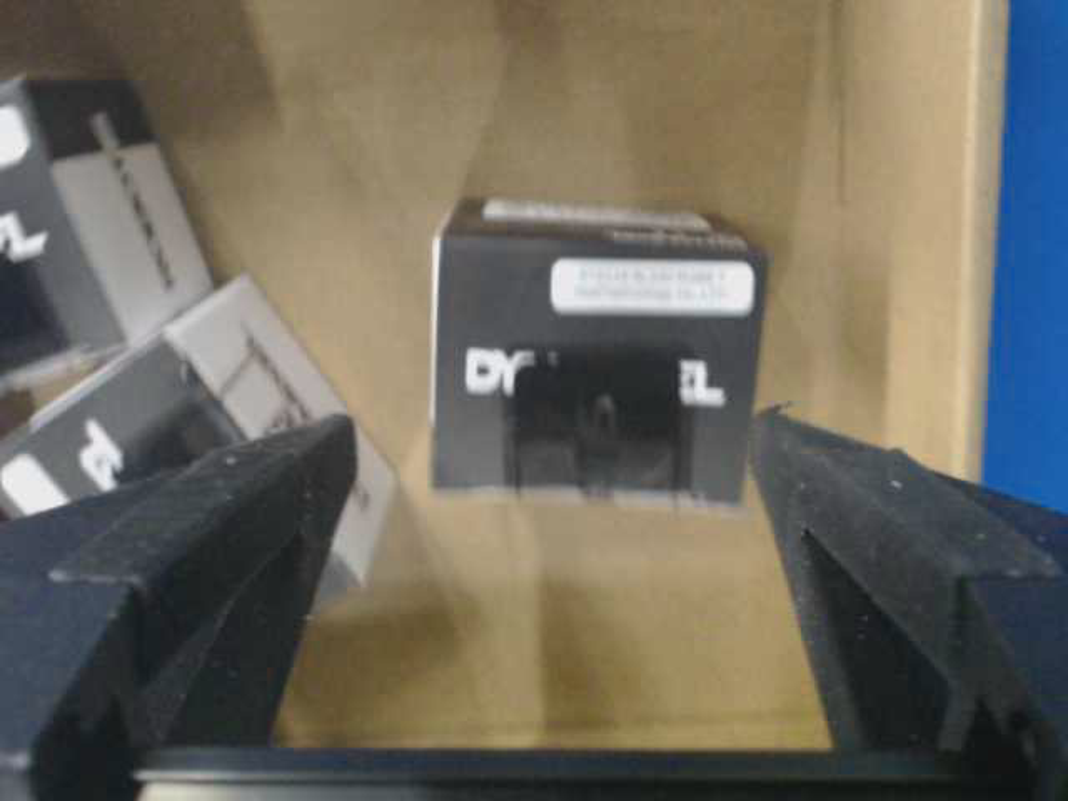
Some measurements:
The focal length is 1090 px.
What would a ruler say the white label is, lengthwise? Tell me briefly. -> close to 3.5 centimeters
